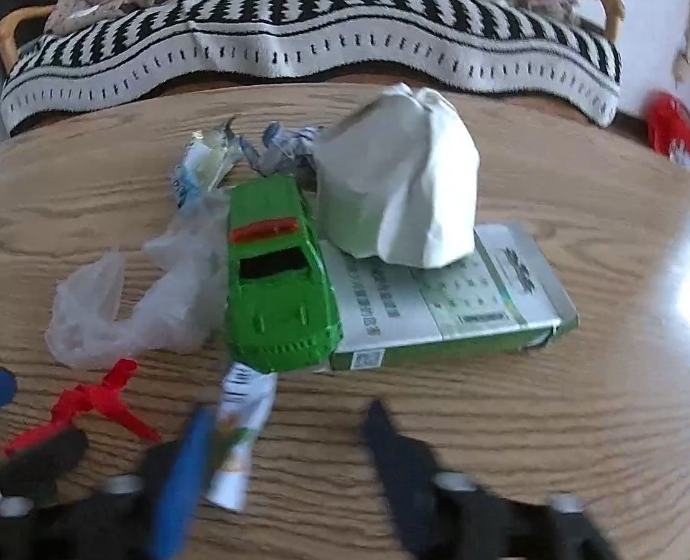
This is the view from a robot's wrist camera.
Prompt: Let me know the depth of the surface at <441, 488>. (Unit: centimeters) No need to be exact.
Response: 7cm from the camera.

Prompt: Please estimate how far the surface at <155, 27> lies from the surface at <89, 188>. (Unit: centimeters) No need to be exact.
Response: That's roughly 69cm.

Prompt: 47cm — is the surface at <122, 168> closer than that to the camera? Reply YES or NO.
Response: YES.

